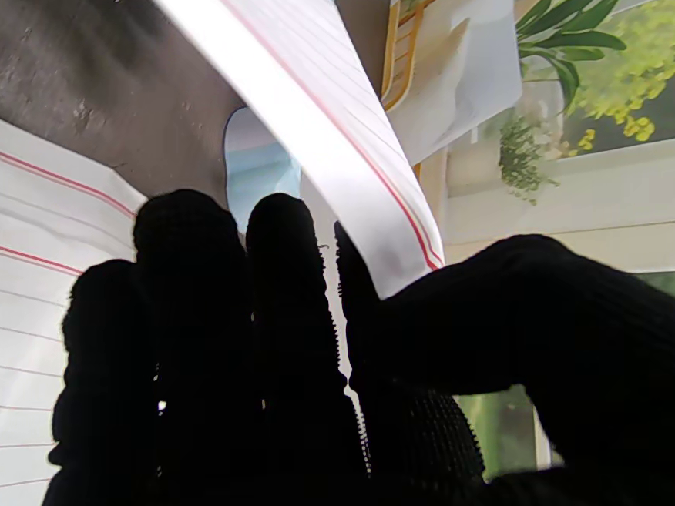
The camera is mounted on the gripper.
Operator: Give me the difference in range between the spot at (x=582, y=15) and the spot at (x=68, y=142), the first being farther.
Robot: I'd say 31.8 centimetres.
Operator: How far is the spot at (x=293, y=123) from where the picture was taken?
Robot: Looks like 9.8 centimetres.
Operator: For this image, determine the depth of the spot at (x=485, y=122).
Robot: I'd say 55.1 centimetres.
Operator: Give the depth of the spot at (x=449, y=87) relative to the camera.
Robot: I'd say 59.9 centimetres.
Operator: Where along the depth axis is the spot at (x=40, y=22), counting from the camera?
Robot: The depth is 20.9 centimetres.
